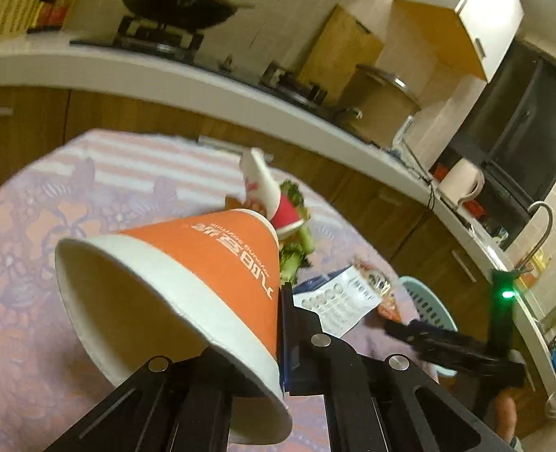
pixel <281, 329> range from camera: 8.8cm
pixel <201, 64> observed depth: 36.3cm
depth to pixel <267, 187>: 20.6cm
